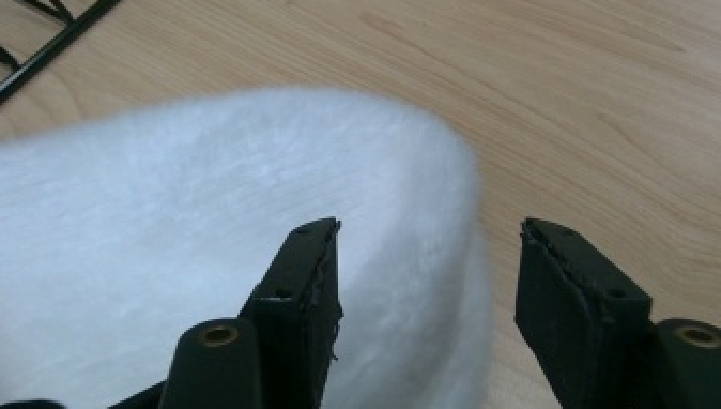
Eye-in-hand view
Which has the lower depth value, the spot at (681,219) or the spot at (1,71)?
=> the spot at (681,219)
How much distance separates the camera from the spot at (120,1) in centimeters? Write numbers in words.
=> twenty-three centimetres
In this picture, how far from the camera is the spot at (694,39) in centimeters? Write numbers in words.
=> twenty-one centimetres
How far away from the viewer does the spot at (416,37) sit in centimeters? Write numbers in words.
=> twenty-two centimetres
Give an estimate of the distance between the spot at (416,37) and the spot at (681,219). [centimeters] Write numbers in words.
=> fourteen centimetres
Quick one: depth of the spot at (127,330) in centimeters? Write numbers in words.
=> sixteen centimetres
